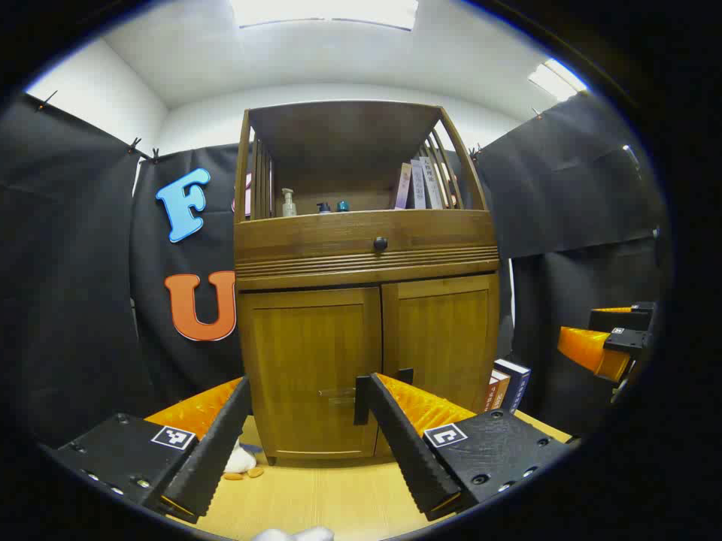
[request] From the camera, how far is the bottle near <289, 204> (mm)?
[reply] 741
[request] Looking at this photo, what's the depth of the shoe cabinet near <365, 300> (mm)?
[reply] 441
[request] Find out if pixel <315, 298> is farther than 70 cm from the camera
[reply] No
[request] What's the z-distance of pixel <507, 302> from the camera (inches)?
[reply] 44.8
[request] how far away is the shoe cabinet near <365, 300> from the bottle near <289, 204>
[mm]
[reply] 498
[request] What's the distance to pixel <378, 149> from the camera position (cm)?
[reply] 74.5
